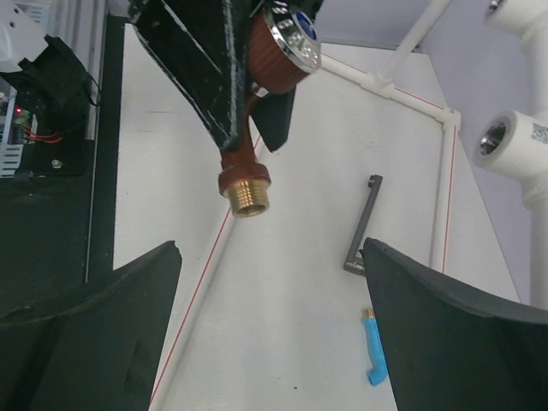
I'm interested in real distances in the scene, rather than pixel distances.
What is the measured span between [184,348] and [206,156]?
313 millimetres

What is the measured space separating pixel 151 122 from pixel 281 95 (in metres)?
0.462

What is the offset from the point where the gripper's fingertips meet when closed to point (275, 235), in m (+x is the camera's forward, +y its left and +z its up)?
(0.409, -0.002, -0.026)

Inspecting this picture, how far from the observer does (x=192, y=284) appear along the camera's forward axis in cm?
49.8

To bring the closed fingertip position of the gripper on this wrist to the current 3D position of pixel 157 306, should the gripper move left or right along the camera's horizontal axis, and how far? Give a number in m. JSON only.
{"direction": "left", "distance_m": 0.041}

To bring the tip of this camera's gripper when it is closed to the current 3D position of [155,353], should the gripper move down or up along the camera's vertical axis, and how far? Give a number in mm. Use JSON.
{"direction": "down", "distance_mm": 34}

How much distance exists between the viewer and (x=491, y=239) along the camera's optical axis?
660 millimetres

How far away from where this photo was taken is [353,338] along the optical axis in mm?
525

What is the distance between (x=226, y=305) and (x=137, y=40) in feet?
1.750

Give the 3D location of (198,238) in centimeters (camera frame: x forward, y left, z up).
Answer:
(52.7, 12.1, -4.5)

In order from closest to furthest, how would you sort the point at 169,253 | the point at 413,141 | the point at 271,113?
1. the point at 169,253
2. the point at 271,113
3. the point at 413,141

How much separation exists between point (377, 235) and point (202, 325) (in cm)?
33.8

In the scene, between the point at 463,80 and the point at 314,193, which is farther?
the point at 463,80

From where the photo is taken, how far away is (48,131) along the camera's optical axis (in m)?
0.519

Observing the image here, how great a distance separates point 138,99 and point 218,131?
0.510m

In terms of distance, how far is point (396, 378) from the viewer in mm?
111

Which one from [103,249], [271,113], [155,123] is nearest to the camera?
[271,113]

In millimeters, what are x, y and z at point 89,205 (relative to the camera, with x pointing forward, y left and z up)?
(506, 283, 6)

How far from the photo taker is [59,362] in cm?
6.6

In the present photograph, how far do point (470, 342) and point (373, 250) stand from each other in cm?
7.0

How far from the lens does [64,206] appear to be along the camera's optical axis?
496 mm

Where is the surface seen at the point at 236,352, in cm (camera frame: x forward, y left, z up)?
(47.8, 5.5, -20.4)

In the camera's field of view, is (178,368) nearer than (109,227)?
Yes

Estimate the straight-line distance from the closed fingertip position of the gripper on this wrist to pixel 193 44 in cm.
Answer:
10.6

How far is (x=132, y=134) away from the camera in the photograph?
570mm

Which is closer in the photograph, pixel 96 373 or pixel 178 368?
pixel 96 373

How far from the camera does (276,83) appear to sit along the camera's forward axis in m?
0.161
